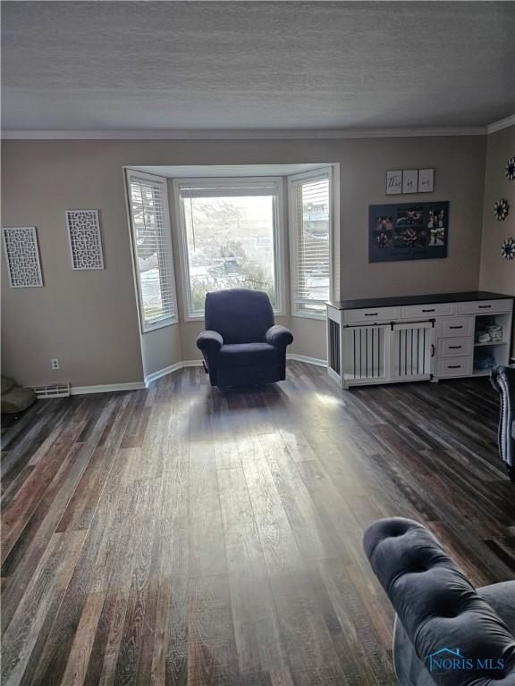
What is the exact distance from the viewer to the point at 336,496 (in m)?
2.66

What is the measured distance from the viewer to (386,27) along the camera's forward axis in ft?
7.52

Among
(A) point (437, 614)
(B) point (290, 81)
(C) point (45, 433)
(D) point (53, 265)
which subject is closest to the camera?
(A) point (437, 614)

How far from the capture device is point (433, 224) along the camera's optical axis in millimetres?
4922

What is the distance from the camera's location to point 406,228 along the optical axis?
16.1ft

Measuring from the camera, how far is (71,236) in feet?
14.7

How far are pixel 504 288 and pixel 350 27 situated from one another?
136 inches

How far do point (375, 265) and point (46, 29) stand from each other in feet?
12.3

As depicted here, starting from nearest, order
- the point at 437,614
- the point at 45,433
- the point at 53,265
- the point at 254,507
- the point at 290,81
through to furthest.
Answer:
the point at 437,614, the point at 254,507, the point at 290,81, the point at 45,433, the point at 53,265

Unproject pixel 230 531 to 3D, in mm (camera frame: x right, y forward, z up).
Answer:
(-151, 2379, -1042)

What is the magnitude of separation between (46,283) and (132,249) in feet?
3.14

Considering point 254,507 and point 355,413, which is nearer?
point 254,507

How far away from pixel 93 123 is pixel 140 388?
8.92 feet

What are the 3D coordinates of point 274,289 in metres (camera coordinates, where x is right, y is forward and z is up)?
(0.22, 5.73, 0.71)

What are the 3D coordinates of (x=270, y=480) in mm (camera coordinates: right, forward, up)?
(87, 2875, -919)

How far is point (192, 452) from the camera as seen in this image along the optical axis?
10.9ft

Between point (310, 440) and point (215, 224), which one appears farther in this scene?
point (215, 224)

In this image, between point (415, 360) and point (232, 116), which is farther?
point (415, 360)

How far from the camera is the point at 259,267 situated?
222 inches

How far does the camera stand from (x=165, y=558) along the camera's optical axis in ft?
7.18

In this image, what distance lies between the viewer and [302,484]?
280 cm

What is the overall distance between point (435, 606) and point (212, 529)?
1.60 m

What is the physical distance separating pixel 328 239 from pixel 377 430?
246cm
